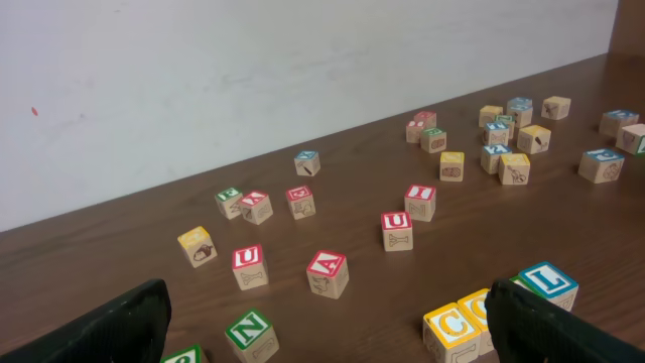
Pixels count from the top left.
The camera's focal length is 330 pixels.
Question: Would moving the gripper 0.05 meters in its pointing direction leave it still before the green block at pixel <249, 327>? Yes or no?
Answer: yes

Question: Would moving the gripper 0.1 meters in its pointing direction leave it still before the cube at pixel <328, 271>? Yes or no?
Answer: yes

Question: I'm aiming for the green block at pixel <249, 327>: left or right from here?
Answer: left

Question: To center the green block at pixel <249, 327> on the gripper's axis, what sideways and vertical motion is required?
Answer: left: 0.059 meters, then down: 0.145 meters

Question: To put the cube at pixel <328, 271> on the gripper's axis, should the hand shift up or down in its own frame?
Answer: down

